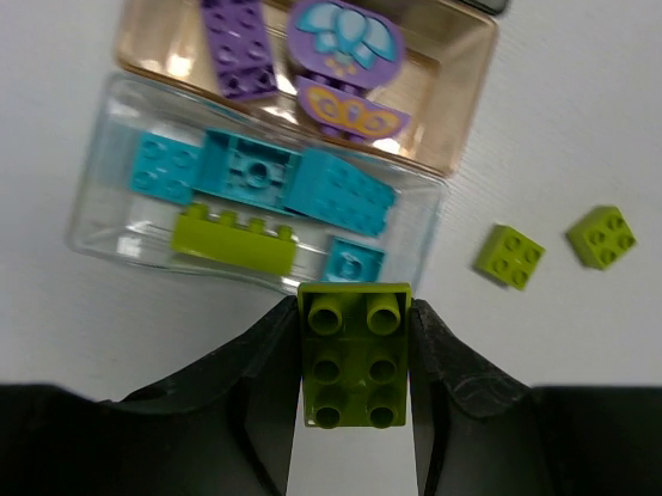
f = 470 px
The amber tray at column 460, row 73 is placed, relative to the long lime-green lego at column 234, row 237, to the right in this shot.
Toward the long lime-green lego at column 234, row 237, the amber tray at column 460, row 73 must move in the image in this vertical direction: down.
